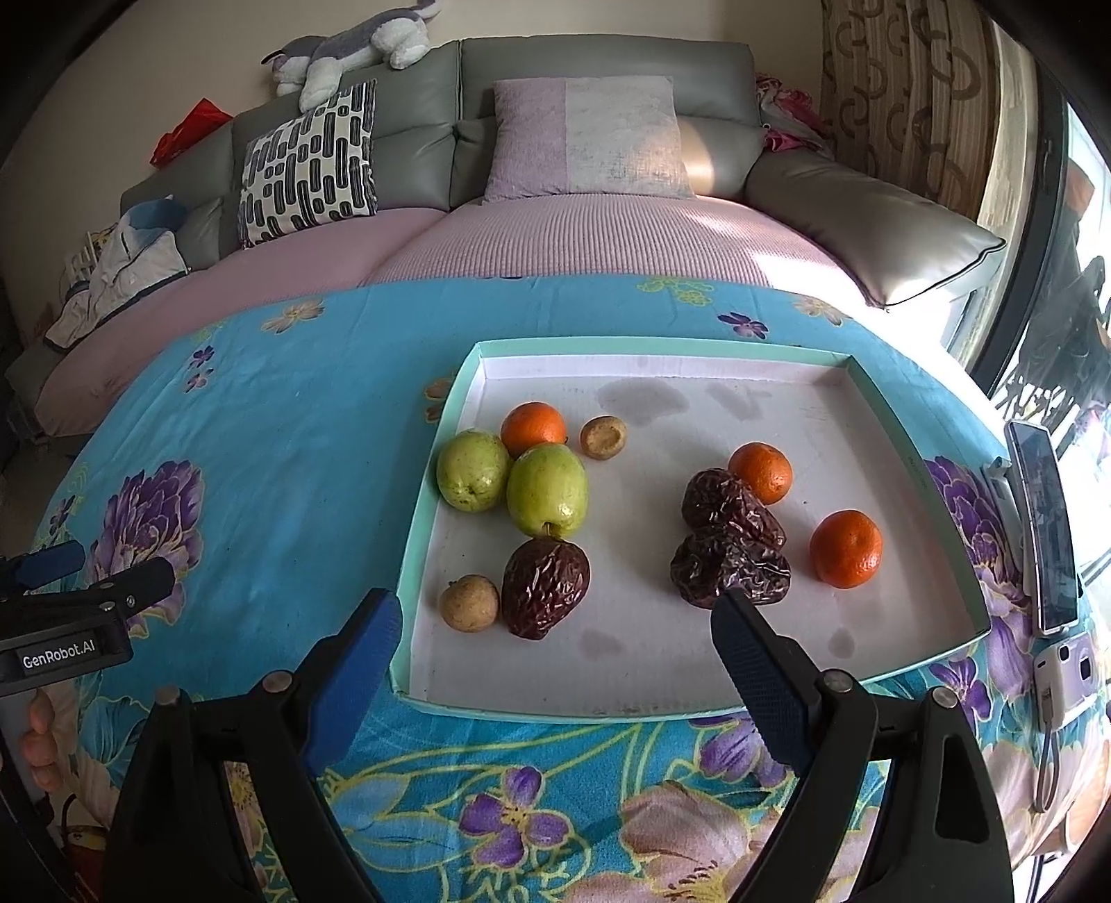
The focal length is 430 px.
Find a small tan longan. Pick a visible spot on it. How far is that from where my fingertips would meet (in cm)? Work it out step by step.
Where the fingertips would meet: at (556, 595), depth ≈ 12.9 cm
Small tan longan: at (471, 603), depth ≈ 16.5 cm
Ahead = object depth - fingertip depth = 16.5 - 12.9 = 3.6 cm
Right of the fingertips ≈ -3.4 cm
Down from the fingertips ≈ 1.4 cm
Straight-line distance = √(ahead² + right² + down²) = √(3.6² + (-3.4)² + 1.4²) = 5.1 cm
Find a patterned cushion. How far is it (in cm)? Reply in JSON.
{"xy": [309, 162], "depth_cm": 64.4}
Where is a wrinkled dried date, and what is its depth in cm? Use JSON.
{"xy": [546, 587], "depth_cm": 16.5}
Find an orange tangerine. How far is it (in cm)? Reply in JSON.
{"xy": [762, 471], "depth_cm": 19.6}
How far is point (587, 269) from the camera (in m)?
0.455
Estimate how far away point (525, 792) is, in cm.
13.1
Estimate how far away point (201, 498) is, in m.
0.234
